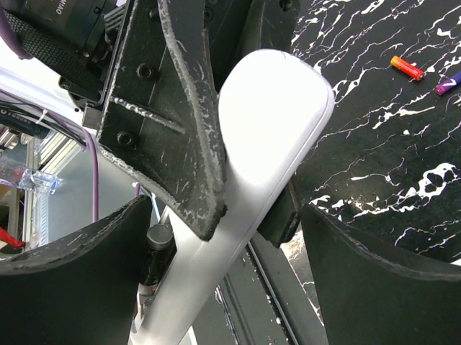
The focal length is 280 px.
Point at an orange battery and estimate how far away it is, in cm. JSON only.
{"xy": [397, 62], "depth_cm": 33.9}
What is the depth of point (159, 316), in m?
0.113
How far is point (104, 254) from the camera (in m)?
0.087
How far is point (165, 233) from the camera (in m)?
0.111
